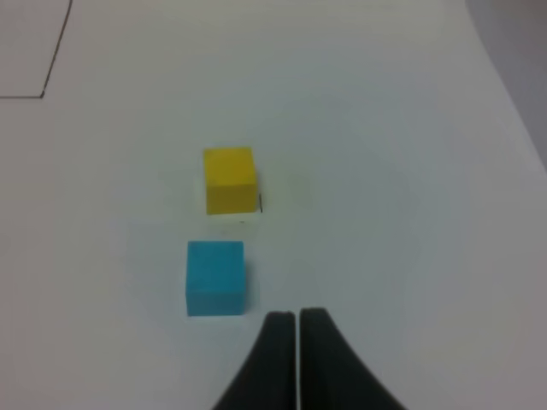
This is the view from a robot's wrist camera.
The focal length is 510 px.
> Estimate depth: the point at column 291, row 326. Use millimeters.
107 millimeters
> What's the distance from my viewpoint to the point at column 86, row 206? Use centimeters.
43 centimeters
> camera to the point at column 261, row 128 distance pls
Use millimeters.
499 millimeters
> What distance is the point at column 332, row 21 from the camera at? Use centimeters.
63 centimeters
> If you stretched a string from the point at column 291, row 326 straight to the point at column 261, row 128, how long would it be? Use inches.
16 inches
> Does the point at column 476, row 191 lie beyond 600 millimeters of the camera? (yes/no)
no
